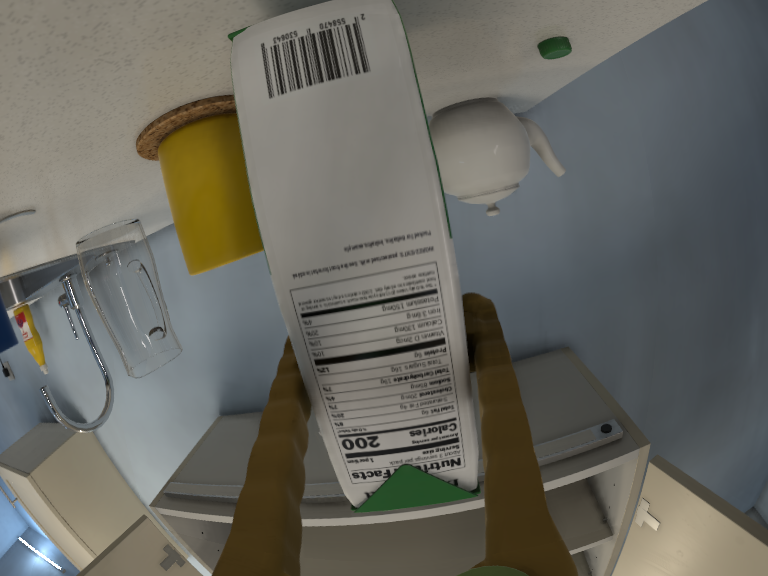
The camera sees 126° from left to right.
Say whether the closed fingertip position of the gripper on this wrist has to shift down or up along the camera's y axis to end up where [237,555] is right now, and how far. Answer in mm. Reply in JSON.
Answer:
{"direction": "down", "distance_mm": 31}

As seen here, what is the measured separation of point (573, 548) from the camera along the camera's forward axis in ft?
1.336

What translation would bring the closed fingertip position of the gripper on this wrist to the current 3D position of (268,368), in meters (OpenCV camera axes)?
(-0.244, 0.146, 0.515)

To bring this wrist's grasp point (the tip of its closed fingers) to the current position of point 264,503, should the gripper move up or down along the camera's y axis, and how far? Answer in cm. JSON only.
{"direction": "down", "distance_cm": 2.7}

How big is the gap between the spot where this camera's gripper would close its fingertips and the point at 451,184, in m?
0.284

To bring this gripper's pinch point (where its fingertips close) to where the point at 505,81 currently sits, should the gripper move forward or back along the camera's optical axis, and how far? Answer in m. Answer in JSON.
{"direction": "forward", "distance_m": 0.134}

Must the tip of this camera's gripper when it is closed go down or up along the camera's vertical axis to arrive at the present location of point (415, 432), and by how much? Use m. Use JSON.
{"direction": "down", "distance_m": 0.030}

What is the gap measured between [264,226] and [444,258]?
5.5cm

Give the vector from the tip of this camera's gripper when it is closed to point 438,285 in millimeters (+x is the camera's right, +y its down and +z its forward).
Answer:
(13, -23, -69)

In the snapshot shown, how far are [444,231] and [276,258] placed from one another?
0.168 ft

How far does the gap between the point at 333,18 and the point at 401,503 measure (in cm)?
17.9

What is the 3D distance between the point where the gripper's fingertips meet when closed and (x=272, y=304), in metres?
0.523

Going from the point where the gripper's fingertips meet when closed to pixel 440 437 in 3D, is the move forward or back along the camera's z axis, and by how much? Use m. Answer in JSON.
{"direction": "back", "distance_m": 0.054}

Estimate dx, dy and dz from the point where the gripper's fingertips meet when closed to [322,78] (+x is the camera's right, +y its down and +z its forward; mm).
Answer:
(-22, -84, -83)

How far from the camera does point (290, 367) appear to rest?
13.6 cm

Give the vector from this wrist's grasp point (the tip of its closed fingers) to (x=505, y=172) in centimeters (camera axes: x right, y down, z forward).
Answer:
(13.7, -15.5, 19.8)

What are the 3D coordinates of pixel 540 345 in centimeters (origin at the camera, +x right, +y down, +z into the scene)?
(30.5, 11.2, 62.7)

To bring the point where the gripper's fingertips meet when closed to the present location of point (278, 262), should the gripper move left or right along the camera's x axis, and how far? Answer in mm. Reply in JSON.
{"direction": "left", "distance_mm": 36}

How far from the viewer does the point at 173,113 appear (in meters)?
0.161

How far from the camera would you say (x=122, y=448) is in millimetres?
840
